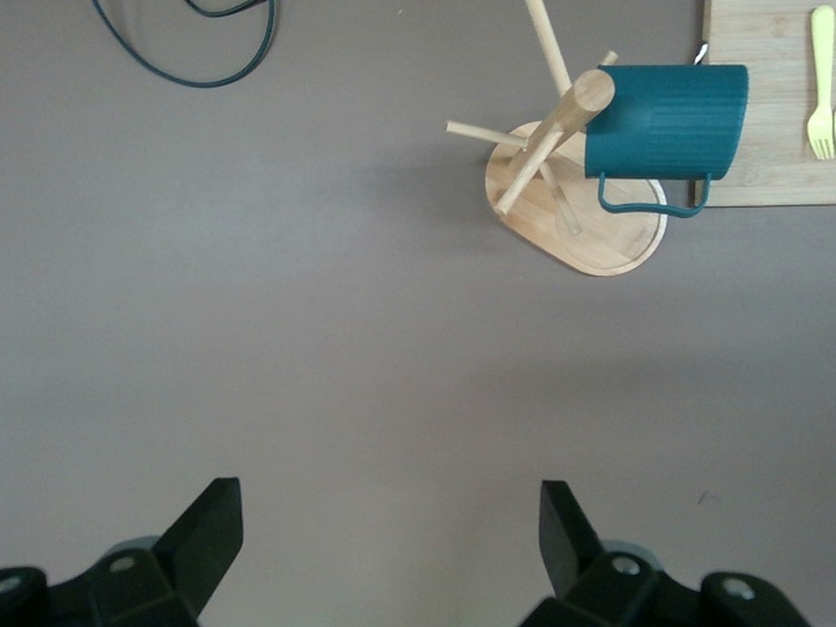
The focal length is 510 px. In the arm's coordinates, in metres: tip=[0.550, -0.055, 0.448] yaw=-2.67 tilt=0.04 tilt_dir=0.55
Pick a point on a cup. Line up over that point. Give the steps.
Cup: pixel (668, 120)
Spot straight below the gripper: (427, 336)
Error right in the image ≈ 0.174 m
Error up in the image ≈ 0.177 m
Image right, in the arm's axes = (cos(yaw), sin(yaw)) = (cos(-2.67), sin(-2.67)) = (-0.891, -0.454)
Image up, in the arm's axes = (-sin(yaw), cos(yaw)) = (0.454, -0.891)
Move = error right × image right + error up × image up = 0.174 × (-0.891, -0.454) + 0.177 × (0.454, -0.891) = (-0.075, -0.237) m
Goal = tip + move = (0.550, -0.055) + (-0.075, -0.237) = (0.475, -0.292) m
Length of the move = √((-0.075)² + (-0.237)²) = 0.249 m
Lined up before the move (within 0.02 m)? 0.249 ≥ 0.02, so no
